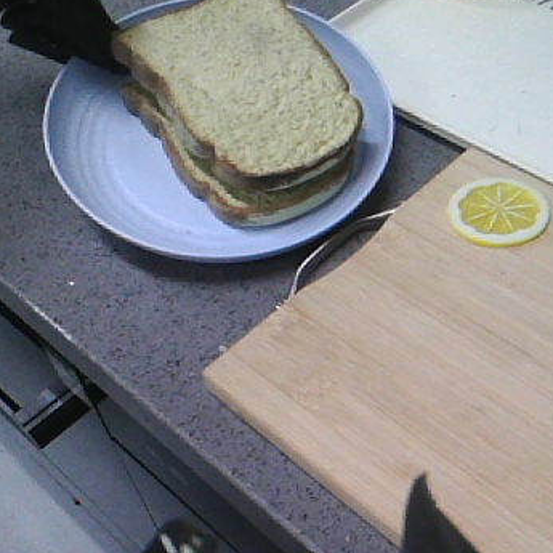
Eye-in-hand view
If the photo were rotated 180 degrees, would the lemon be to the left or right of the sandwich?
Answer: Left
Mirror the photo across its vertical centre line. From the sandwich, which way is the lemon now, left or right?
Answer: Left
